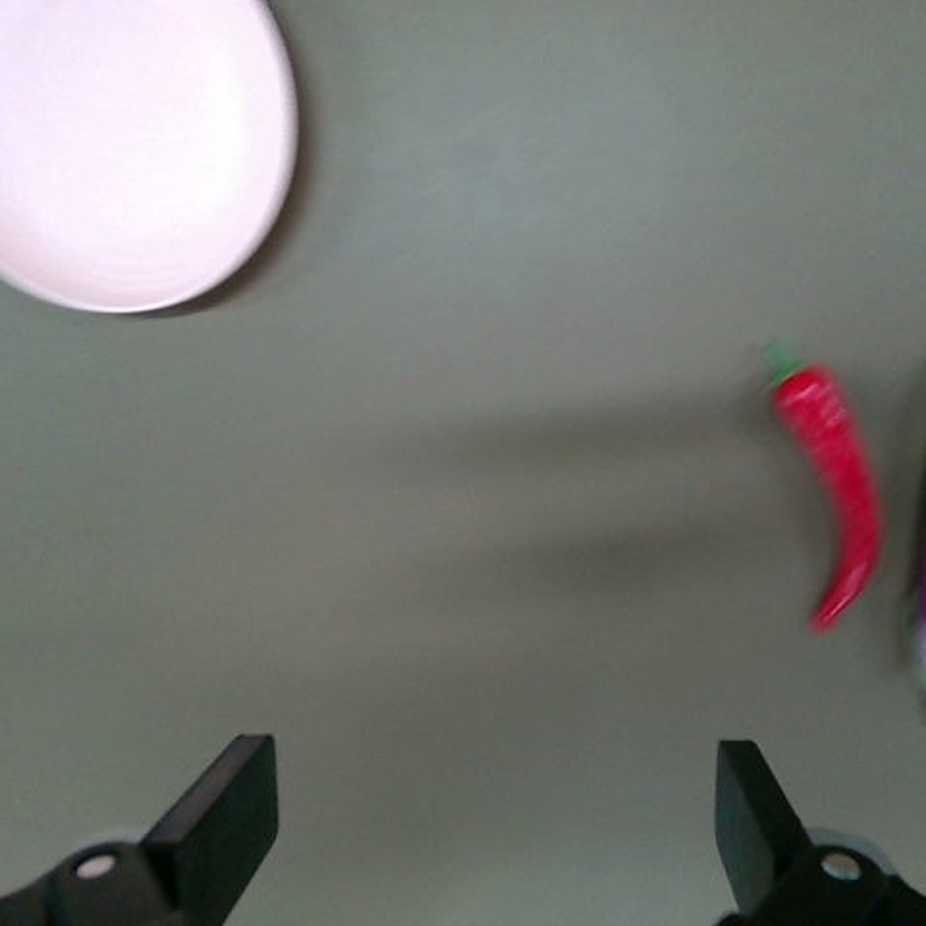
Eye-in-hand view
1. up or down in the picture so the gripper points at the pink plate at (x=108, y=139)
Up
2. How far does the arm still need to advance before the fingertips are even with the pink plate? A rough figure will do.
24 centimeters
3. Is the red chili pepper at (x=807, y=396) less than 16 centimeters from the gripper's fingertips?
No
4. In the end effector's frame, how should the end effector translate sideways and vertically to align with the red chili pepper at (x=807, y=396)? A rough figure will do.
Right: 15 centimeters and up: 8 centimeters
